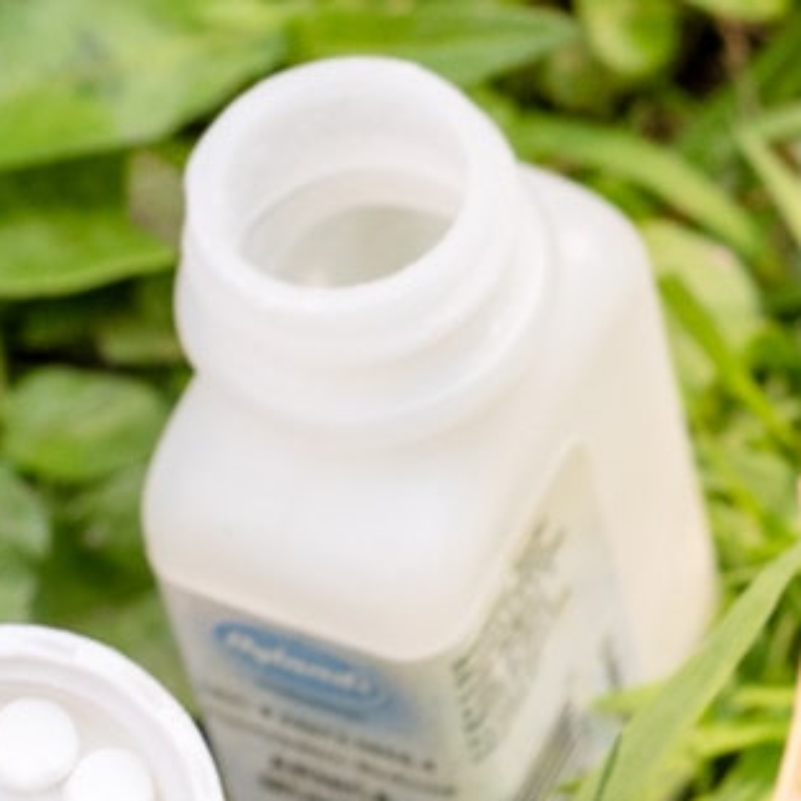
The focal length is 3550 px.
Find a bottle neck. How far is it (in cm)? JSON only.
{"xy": [359, 252], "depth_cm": 26.8}
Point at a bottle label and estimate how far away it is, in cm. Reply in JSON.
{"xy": [418, 733], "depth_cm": 26.9}
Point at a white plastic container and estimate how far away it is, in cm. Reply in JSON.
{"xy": [413, 490], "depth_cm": 25.7}
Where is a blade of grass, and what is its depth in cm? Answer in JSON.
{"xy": [643, 763], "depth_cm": 26.2}
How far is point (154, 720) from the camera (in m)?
0.240
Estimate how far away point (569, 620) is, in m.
0.280
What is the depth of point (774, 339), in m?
0.310
